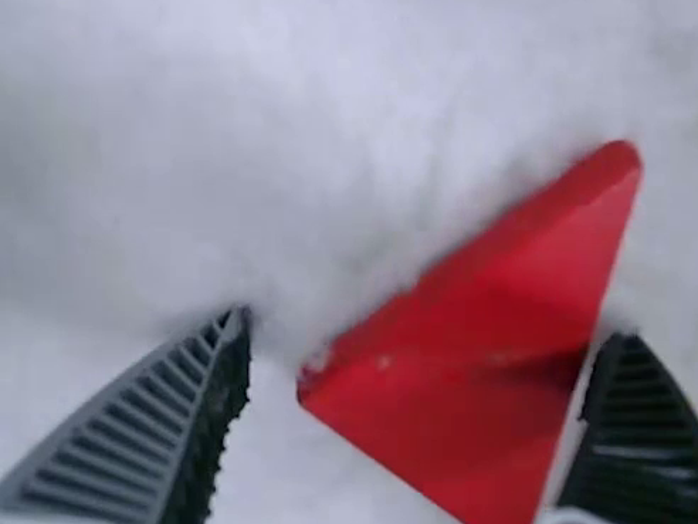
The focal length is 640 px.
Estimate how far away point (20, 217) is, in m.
0.104
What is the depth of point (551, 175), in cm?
10.0
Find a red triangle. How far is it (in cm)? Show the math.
Position in the image: (449, 386)
Endpoints: (400, 476), (633, 148)
Apparent size = √((633 - 400)² + (476 - 148)²) = 402 px
Actual size ≈ 7.2 cm
Depth = focal length · actual size / apparent size = 640 · 7.2 / 402 = 11.5 cm
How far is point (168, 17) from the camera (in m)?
0.089
